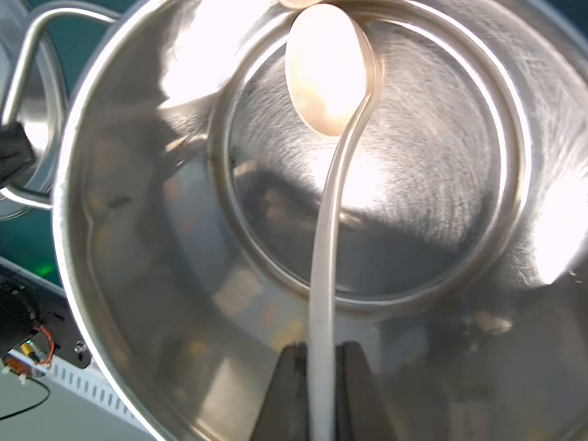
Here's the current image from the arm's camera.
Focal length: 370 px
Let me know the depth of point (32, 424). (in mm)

Somewhere near 550 mm.

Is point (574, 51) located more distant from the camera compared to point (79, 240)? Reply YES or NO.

NO

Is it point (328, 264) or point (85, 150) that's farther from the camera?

Point (85, 150).

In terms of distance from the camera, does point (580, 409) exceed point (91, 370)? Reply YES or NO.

NO

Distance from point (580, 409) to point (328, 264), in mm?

151 mm

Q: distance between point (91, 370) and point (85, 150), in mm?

Looks like 387 mm.

